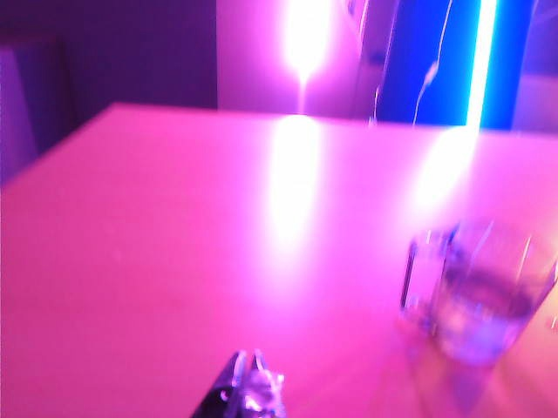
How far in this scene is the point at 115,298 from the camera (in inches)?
14.71

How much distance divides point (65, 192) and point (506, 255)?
1.739 ft

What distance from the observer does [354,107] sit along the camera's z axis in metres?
1.779

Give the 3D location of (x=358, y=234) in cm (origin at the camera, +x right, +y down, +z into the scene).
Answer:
(9.2, 3.1, 50.1)

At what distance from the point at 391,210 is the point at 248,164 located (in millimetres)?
250

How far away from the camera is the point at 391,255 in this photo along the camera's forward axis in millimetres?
467

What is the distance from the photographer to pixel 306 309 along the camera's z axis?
37.8 centimetres

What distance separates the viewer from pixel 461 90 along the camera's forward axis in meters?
1.579

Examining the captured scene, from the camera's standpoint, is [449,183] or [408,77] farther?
[408,77]

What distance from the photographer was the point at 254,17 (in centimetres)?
161.0

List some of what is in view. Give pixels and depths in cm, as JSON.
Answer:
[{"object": "mug", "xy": [478, 300], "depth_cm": 30.1}]

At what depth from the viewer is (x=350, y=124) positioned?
0.901 metres

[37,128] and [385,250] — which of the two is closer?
[385,250]

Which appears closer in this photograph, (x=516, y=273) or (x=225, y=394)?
(x=225, y=394)

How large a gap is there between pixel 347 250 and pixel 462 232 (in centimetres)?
15.9

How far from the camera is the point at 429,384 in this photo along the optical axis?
12.39 inches

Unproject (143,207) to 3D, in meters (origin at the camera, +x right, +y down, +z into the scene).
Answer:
(-0.188, -0.003, 0.521)

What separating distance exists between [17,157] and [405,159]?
51.10 inches
